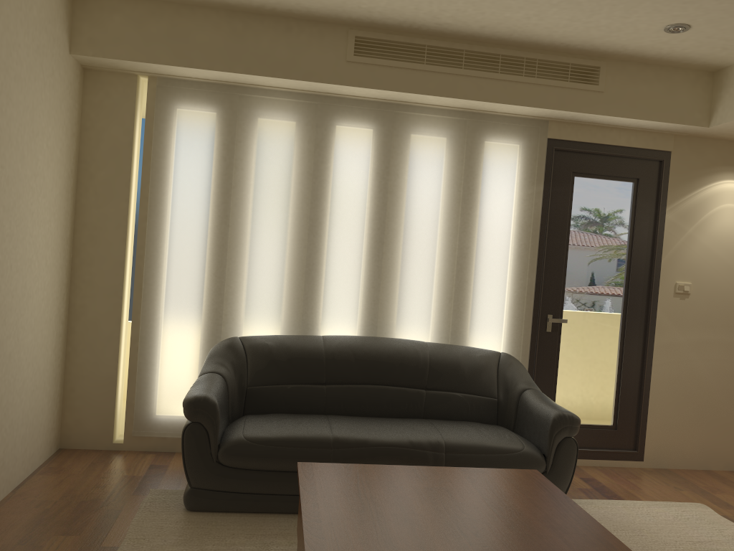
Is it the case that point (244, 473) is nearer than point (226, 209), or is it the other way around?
point (244, 473)

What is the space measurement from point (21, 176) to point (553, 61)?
3458 mm

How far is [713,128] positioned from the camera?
464 cm

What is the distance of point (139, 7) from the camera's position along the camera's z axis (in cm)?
405

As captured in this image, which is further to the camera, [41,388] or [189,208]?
[189,208]

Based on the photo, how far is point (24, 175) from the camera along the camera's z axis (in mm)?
3451

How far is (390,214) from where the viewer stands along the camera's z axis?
4.60 m

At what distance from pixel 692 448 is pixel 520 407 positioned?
1.83 m

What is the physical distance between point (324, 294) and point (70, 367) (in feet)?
5.93

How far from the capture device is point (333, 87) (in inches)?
169

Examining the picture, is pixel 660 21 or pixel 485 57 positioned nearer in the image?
pixel 660 21

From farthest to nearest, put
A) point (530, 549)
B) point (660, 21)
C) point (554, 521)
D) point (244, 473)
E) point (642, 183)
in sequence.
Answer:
point (642, 183)
point (660, 21)
point (244, 473)
point (554, 521)
point (530, 549)

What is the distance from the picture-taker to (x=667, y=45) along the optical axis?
415cm

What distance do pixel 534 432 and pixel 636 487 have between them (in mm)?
1160

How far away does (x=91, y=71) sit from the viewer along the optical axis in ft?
14.1

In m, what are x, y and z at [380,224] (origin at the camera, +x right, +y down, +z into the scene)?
(0.10, -0.37, 4.59)

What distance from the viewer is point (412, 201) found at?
462 centimetres

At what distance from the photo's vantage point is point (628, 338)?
4.93 m

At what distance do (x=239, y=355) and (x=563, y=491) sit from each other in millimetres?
2178

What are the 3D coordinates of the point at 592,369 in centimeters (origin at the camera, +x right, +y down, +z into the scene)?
(175, 73, 494)

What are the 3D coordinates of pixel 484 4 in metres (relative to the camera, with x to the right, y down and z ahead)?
(0.69, -1.59, 3.73)

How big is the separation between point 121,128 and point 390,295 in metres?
2.20

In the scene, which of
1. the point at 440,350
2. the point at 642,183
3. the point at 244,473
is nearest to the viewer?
the point at 244,473
